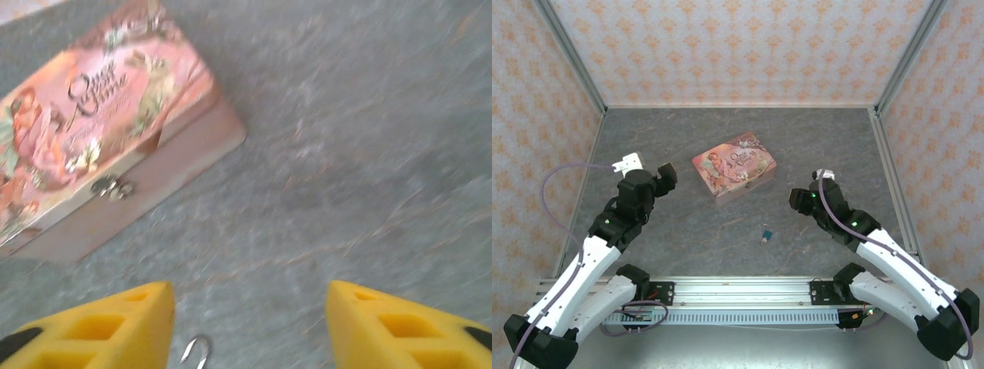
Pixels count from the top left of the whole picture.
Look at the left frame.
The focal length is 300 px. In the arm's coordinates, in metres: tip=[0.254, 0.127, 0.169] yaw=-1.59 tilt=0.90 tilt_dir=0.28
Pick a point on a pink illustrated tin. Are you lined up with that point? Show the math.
Pink illustrated tin: at (100, 130)
Going straight down, the gripper lands at: (321, 302)
Error right in the image ~ -0.160 m
Error up in the image ~ 0.135 m
Image right, in the arm's axes = (cos(yaw), sin(yaw)) = (cos(-1.59), sin(-1.59)) = (-0.019, -1.000)
Image up, in the arm's axes = (-sin(yaw), cos(yaw)) = (1.000, -0.019)
Move = error right * image right + error up * image up = -0.160 * (-0.019, -1.000) + 0.135 * (1.000, -0.019) = (0.138, 0.157) m
New position = tip + move = (0.254, 0.127) + (0.138, 0.157) = (0.392, 0.284) m
Distance to move = sqrt(0.138**2 + 0.157**2) = 0.209 m
Lined up (within 0.02 m)? 0.209 >= 0.02, so no
